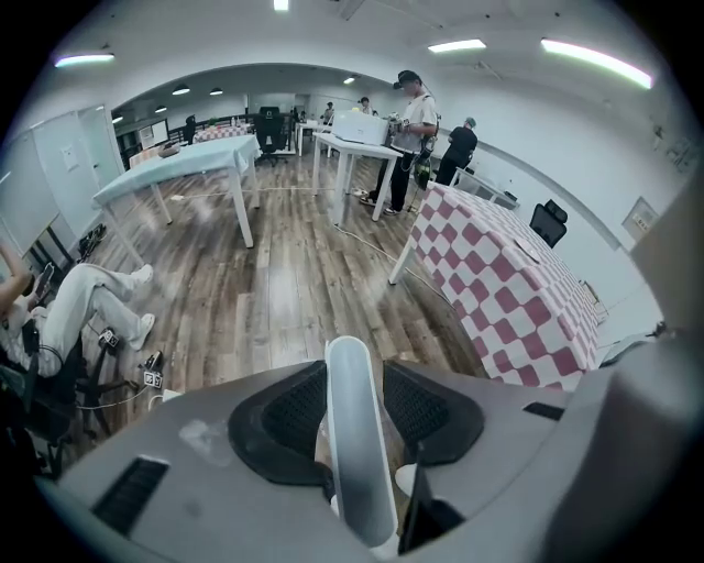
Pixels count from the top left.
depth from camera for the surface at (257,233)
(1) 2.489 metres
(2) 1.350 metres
2
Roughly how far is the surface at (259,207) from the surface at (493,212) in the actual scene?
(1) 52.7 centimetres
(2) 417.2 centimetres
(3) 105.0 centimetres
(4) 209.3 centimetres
4
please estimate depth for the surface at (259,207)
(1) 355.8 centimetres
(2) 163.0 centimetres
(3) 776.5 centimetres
2
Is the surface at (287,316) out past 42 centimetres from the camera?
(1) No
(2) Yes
2
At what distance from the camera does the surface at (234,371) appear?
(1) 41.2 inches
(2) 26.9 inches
2
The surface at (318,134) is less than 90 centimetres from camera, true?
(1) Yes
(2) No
2
